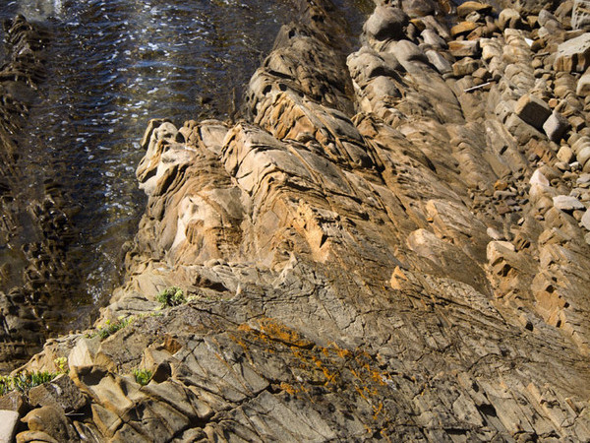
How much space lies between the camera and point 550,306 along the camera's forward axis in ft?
58.1

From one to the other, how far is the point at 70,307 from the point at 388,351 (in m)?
13.6

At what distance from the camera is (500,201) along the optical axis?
76.7 ft

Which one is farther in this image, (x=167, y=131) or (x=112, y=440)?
(x=167, y=131)

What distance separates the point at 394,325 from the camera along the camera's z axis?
1388 centimetres

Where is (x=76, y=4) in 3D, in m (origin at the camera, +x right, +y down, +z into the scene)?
(-14.69, -14.55, 39.16)

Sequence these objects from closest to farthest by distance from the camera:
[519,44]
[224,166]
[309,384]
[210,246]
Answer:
[309,384], [210,246], [224,166], [519,44]

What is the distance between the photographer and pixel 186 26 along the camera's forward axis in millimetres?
36906

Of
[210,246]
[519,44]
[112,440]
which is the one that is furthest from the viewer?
[519,44]

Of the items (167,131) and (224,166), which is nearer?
(224,166)

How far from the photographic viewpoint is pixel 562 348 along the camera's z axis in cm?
1591

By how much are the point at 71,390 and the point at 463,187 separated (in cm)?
1883

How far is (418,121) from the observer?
2750cm

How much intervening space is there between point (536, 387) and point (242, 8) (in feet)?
106

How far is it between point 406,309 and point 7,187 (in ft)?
65.0

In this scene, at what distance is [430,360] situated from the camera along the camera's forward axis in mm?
13344

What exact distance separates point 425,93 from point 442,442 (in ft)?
71.9

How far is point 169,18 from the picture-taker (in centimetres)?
3753

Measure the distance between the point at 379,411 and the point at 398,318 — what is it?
3.43 metres

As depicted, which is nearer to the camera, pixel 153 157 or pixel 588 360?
pixel 588 360

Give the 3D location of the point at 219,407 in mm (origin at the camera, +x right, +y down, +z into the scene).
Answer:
(-1255, 3093, 9734)

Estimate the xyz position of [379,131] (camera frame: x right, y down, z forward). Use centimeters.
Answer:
(368, -394, 2556)

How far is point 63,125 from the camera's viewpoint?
97.4 ft
